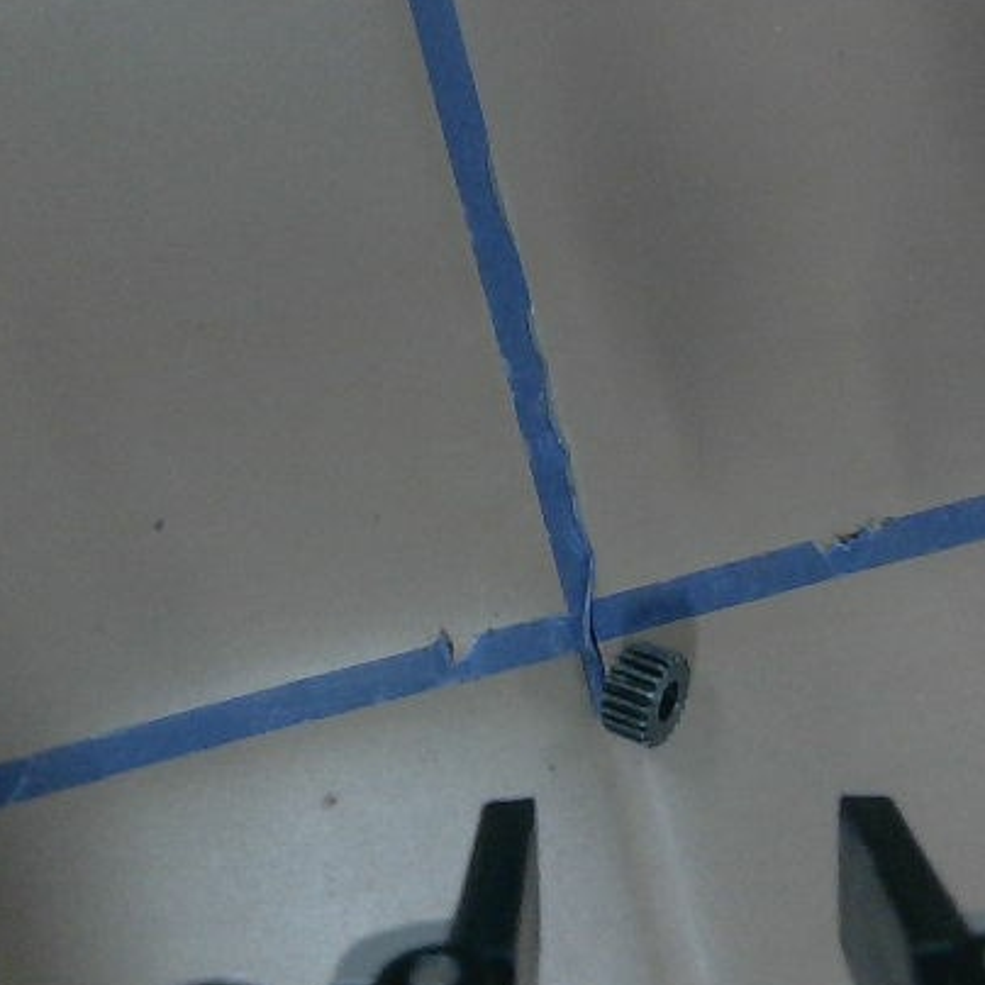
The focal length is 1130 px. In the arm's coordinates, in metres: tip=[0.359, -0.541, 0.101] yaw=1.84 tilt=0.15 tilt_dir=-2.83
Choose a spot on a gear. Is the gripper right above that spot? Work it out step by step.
Gear: at (649, 676)
Going straight down, the gripper lands at: (660, 727)
Gap right in the image ≈ -0.002 m
Gap up in the image ≈ 0.012 m
Image right, in the arm's axes = (cos(yaw), sin(yaw)) = (cos(1.84), sin(1.84)) = (-0.266, 0.964)
Image up, in the arm's axes = (-sin(yaw), cos(yaw)) = (-0.964, -0.266)
Move = gap right · image right + gap up · image up = -0.002 · (-0.266, 0.964) + 0.012 · (-0.964, -0.266) = (-0.011, -0.005) m
Goal = tip + move = (0.359, -0.541) + (-0.011, -0.005) = (0.348, -0.546) m
Length of the move = √((-0.011)² + (-0.005)²) = 0.012 m
Lined up (within 0.02 m)? 0.012 < 0.02, so yes
